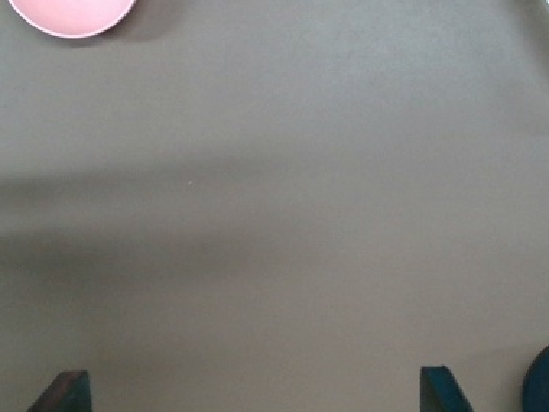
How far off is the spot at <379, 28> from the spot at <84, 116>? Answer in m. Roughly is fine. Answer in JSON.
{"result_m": 0.31}
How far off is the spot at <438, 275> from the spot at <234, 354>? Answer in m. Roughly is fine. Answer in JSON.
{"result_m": 0.24}
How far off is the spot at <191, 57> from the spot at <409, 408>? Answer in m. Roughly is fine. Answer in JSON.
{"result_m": 0.45}
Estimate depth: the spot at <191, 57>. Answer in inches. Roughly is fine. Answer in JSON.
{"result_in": 22}
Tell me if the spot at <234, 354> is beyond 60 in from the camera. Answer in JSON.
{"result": false}
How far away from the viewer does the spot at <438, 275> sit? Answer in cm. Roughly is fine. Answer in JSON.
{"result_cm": 60}
